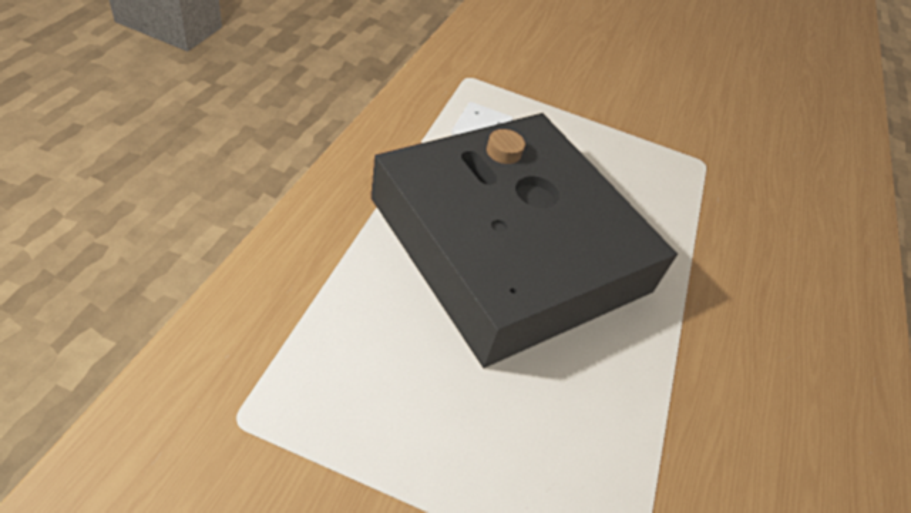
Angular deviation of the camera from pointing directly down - 41 degrees
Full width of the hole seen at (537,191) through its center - 4cm
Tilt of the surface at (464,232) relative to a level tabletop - 0 degrees
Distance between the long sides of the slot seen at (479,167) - 2cm
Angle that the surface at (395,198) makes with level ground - 89 degrees
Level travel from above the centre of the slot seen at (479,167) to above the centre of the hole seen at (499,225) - 7cm
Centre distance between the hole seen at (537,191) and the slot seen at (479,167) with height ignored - 6cm
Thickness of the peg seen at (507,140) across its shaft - 3cm
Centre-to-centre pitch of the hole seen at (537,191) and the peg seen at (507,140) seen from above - 6cm
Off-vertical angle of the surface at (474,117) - 88 degrees
